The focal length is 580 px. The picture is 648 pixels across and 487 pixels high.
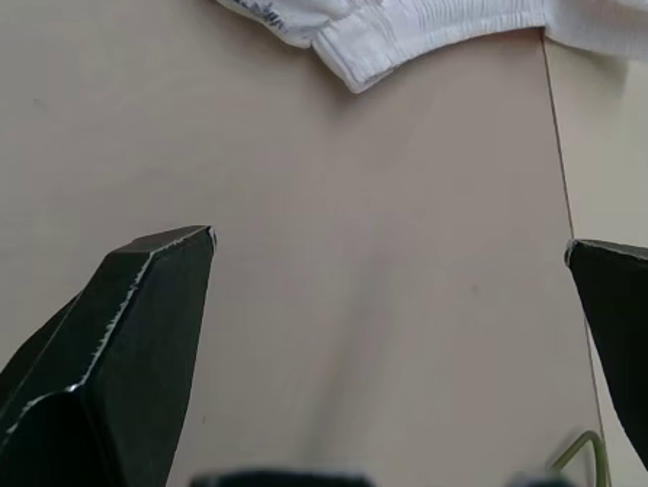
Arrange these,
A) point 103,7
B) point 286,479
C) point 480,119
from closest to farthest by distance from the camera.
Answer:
1. point 286,479
2. point 103,7
3. point 480,119

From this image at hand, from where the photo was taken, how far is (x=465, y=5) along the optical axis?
23.2 centimetres

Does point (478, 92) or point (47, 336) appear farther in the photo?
point (478, 92)

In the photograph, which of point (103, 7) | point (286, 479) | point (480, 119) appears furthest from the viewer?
point (480, 119)

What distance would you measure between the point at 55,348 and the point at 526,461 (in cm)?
22.6

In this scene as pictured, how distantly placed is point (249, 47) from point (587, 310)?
140 mm

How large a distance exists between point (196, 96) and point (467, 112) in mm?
124

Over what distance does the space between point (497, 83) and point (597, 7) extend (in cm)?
6.3

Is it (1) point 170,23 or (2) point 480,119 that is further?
(2) point 480,119

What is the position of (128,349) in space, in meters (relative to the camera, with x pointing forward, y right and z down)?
(0.066, -0.022, 0.012)

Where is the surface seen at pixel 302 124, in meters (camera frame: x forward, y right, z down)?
(0.199, -0.007, -0.042)

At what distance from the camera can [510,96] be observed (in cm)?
26.8

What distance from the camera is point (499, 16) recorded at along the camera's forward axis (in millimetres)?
244

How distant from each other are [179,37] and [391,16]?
0.078 meters

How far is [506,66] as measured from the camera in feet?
0.883

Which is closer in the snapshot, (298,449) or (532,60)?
(298,449)

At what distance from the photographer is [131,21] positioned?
6.66 inches

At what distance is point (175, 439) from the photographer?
0.080 meters

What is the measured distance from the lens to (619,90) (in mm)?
314

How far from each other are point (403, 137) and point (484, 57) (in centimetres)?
7.3

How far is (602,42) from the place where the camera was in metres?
0.279

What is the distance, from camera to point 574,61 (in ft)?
0.947

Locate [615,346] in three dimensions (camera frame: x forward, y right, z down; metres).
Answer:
(0.085, 0.044, 0.016)
